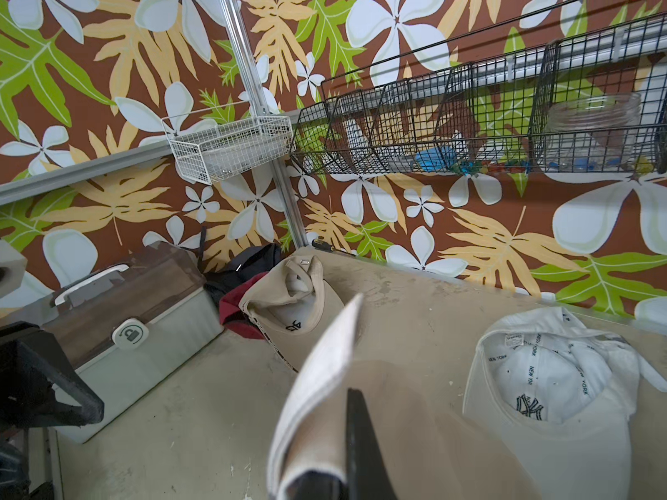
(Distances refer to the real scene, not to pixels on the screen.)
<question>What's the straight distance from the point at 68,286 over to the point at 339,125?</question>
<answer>67.8 cm.</answer>
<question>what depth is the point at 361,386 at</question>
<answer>10.7 cm.</answer>
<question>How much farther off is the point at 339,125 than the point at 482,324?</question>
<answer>17.3 cm.</answer>
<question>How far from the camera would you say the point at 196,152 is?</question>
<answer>64.6 cm.</answer>
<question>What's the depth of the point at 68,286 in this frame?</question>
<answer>59.8 cm.</answer>
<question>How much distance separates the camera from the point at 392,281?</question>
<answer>69.6 cm.</answer>
